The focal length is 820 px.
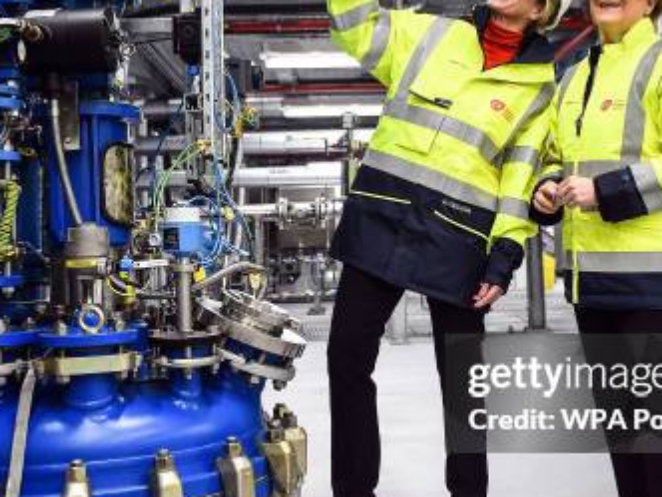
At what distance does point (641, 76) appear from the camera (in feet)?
5.95

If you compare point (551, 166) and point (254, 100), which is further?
point (254, 100)

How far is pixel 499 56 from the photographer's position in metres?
1.99

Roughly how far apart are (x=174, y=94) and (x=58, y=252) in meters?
6.54

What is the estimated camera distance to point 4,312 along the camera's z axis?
163 cm

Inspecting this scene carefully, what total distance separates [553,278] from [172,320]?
6.56m

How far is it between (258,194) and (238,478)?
955cm

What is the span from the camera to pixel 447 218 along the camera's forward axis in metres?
1.93

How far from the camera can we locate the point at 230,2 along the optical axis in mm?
5658

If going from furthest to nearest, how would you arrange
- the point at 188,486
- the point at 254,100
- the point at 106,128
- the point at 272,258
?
the point at 272,258 → the point at 254,100 → the point at 106,128 → the point at 188,486

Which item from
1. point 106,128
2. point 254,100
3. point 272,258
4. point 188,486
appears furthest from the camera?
point 272,258

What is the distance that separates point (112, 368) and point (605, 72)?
128 cm

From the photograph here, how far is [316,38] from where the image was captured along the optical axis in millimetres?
6369

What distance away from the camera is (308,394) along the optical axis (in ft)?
15.6

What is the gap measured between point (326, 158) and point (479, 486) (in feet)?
27.0

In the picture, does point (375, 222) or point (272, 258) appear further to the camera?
point (272, 258)

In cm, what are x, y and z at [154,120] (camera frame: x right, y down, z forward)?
(-167, -121, 779)

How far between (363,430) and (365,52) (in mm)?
922

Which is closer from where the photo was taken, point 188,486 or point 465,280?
point 188,486

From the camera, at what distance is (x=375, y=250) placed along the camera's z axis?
1.94 m

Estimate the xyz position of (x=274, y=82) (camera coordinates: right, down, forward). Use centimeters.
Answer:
(-58, -169, 838)

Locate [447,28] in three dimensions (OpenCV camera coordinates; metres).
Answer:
(0.29, -0.54, 2.02)

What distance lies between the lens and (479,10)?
79.3 inches
